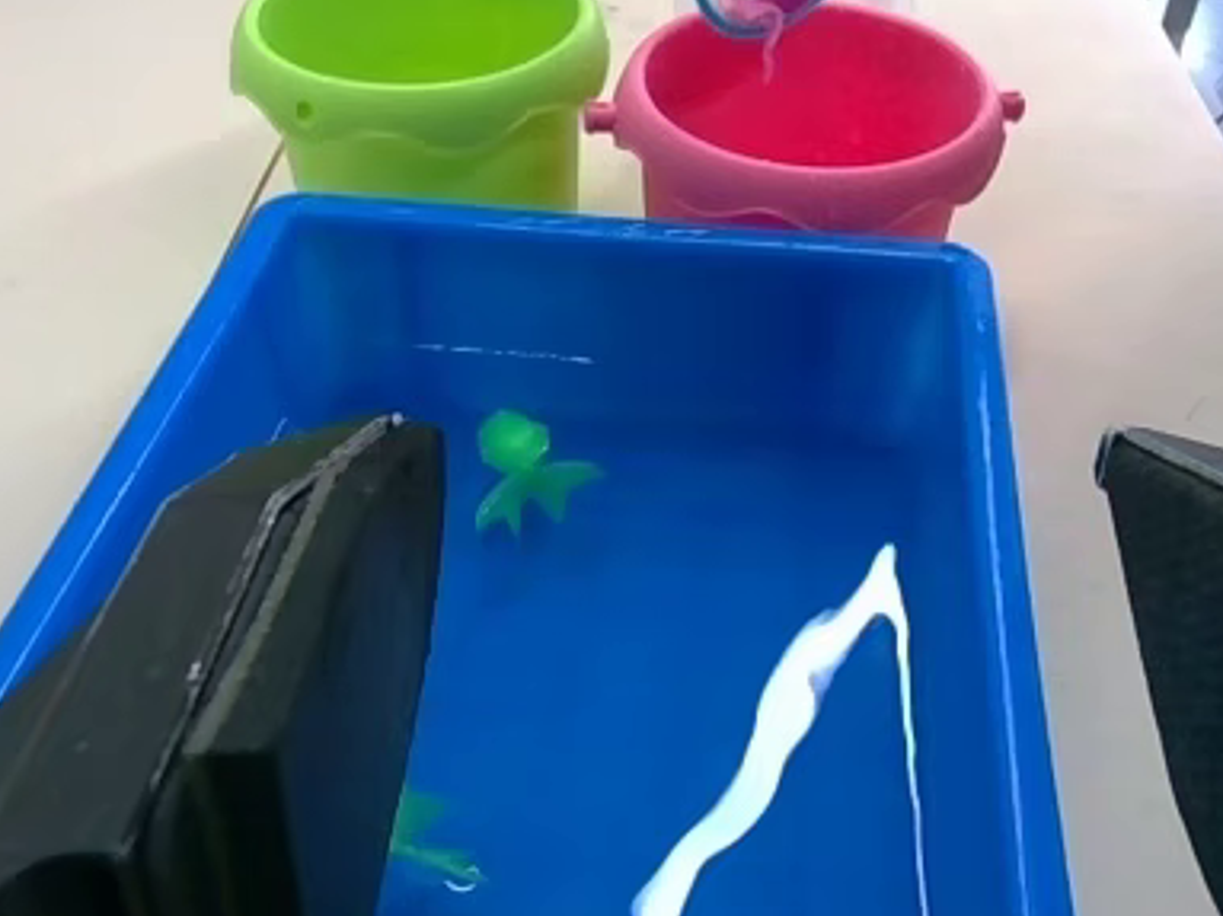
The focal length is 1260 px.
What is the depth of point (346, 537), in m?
0.072
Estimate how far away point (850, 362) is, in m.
0.353
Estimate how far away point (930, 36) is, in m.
0.393
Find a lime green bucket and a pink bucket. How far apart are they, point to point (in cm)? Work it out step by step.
Lime green bucket: pixel (435, 46), depth ≈ 44.0 cm
Pink bucket: pixel (876, 126), depth ≈ 41.5 cm
Gap across the image ≈ 15.5 cm
Depth gap = 44.0 - 41.5 = 2.5 cm
Distance = √(gap across the image² + depth gap²) = √(15.5² + 2.5²) = 15.7 cm
